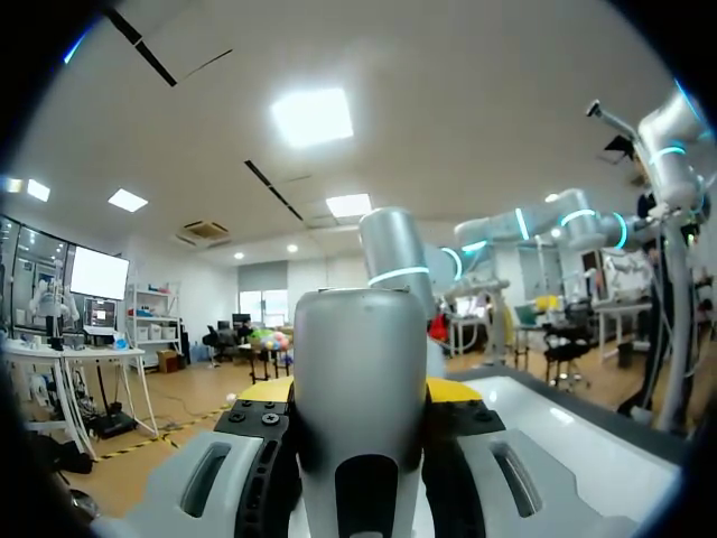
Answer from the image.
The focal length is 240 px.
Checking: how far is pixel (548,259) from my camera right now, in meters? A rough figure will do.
3.86 meters
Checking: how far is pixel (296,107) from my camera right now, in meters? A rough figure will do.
1.46 meters
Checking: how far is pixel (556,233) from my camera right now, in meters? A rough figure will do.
3.93 meters
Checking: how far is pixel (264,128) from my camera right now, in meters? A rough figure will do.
1.70 meters
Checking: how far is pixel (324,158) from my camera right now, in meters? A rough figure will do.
2.30 meters
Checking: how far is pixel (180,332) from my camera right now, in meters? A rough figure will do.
3.65 meters
